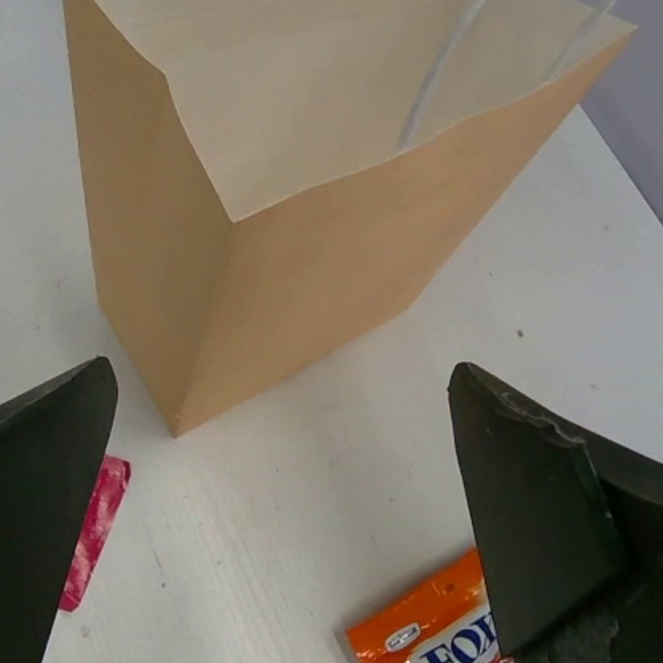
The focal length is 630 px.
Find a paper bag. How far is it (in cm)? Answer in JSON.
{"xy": [273, 219], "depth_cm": 18.9}
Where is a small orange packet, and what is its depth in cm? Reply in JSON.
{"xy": [437, 633], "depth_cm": 37.5}
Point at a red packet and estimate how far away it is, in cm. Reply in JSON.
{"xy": [113, 474], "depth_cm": 39.0}
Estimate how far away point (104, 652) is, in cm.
35.2
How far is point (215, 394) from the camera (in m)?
0.363
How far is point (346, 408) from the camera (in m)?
0.450
